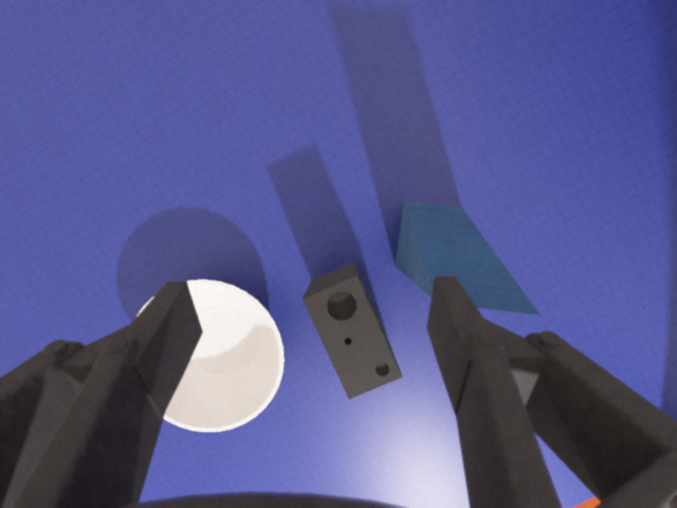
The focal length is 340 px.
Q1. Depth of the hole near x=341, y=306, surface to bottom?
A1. Approx. 8 millimetres.

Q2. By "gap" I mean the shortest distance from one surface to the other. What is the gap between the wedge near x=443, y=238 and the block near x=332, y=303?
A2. Approx. 32 millimetres.

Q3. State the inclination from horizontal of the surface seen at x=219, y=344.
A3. Approx. 0 deg.

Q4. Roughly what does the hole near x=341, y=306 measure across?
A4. Approx. 20 millimetres.

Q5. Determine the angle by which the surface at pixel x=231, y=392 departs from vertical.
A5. Approx. 43 deg.

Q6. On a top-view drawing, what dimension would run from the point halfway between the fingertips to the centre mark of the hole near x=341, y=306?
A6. Approx. 30 millimetres.

